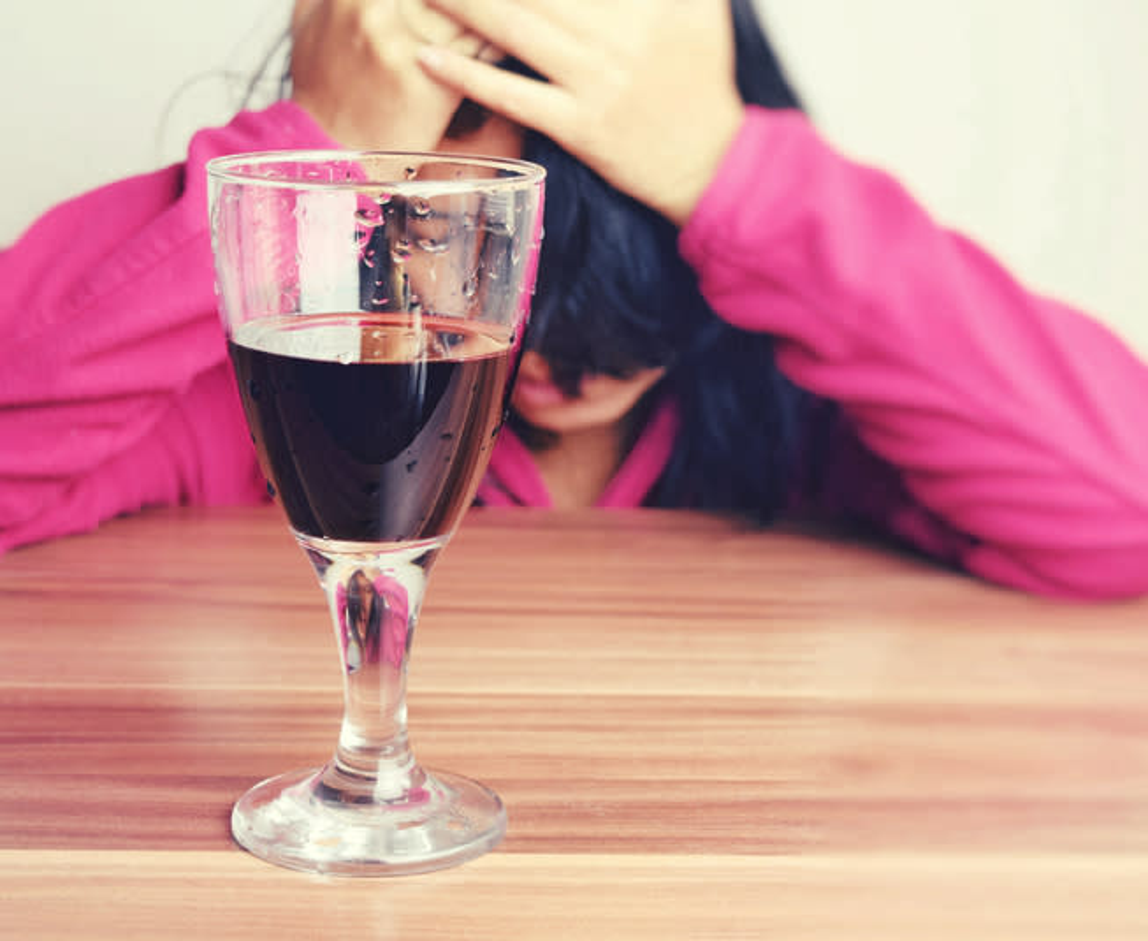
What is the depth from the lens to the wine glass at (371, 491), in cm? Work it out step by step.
Opposite edges: (375, 154), (375, 873)
Physical size parallel to the image plane ≈ 23.2 cm
Apparent size = 873 - 154 = 719 px
Focal length ≈ 1320 px
Distance = focal length * physical size / apparent size = 1320 * 23.2 / 719 = 42.6 cm
